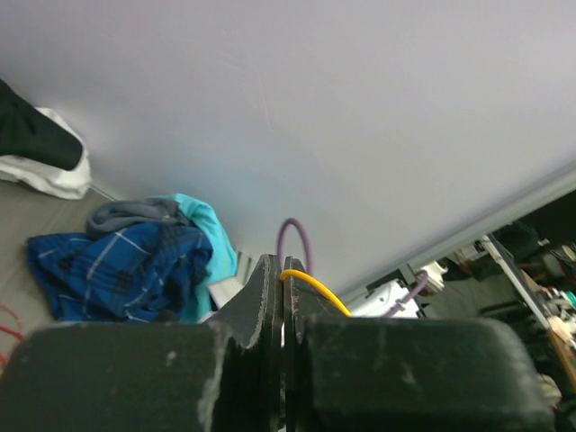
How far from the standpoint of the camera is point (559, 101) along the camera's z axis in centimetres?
53.1

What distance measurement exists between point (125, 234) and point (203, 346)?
555 mm

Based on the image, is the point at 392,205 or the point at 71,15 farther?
the point at 392,205

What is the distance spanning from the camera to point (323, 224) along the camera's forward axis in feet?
2.468

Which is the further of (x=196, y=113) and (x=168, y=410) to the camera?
(x=196, y=113)

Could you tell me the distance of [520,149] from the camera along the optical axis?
1.943 ft

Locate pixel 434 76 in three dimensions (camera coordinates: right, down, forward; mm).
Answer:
(218, -212, 527)

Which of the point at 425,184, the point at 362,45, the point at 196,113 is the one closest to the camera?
the point at 362,45

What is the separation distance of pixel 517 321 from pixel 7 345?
12.194ft

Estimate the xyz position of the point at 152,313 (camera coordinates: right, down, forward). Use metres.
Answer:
(-0.210, 0.148, 0.543)

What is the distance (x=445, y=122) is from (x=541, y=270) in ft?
16.898

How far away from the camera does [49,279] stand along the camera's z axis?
0.509 meters

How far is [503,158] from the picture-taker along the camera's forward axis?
60.6cm

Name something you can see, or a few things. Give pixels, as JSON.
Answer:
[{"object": "yellow cable", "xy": [315, 286]}]

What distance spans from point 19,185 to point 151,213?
0.769 ft

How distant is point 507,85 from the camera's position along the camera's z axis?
0.525 m

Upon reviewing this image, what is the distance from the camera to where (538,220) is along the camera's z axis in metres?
0.817

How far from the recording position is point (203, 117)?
61.0cm
